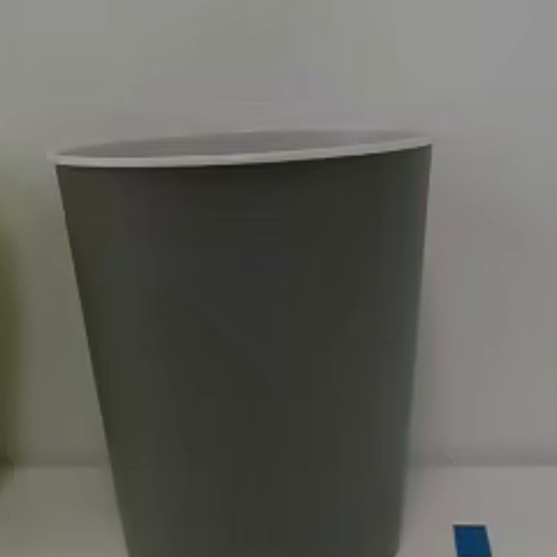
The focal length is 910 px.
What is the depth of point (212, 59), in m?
0.578
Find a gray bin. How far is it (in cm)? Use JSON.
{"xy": [251, 349], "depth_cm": 41.7}
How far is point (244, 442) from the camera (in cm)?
43.1
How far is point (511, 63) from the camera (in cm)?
56.1
